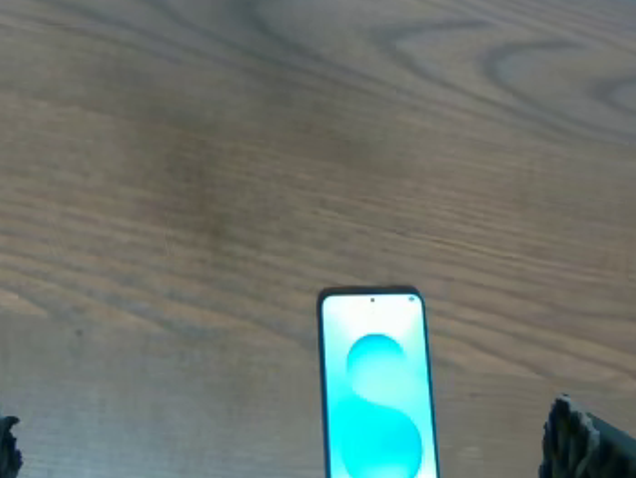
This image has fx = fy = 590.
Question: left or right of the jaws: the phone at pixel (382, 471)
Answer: Right.

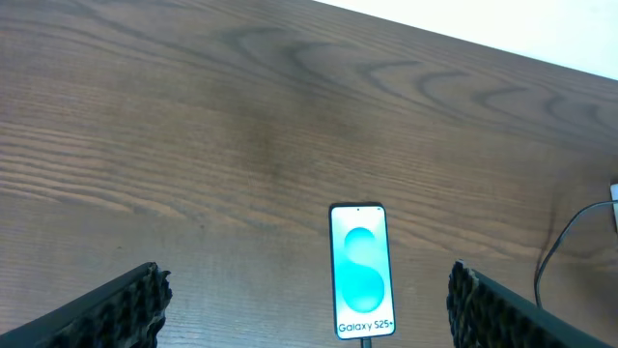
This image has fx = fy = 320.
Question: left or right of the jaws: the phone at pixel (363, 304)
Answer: Right.

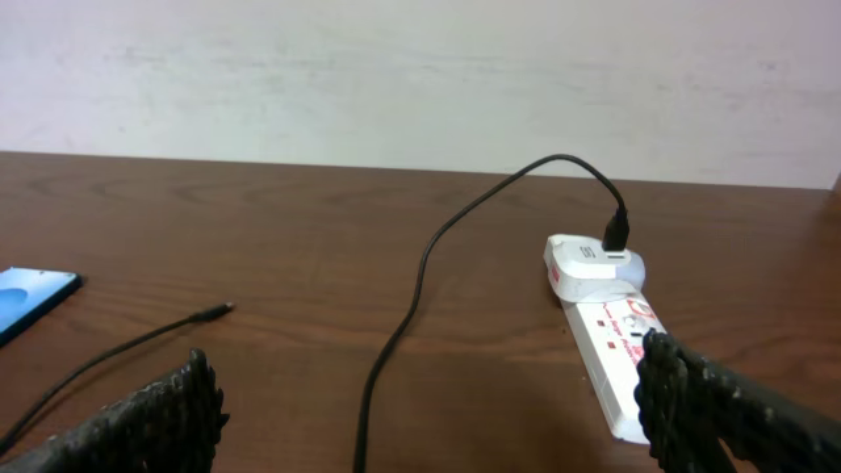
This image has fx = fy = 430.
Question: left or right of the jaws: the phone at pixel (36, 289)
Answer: Left.

